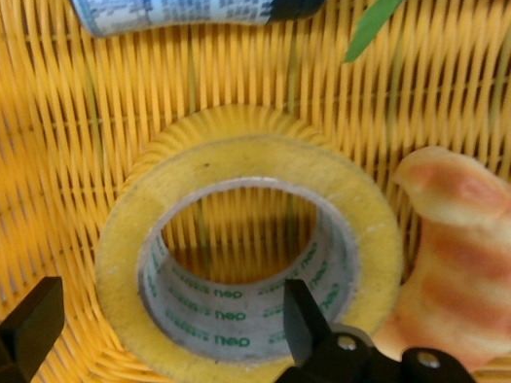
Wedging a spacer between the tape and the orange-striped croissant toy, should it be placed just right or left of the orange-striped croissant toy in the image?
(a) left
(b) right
(a)
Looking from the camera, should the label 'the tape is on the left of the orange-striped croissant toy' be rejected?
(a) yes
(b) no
(b)
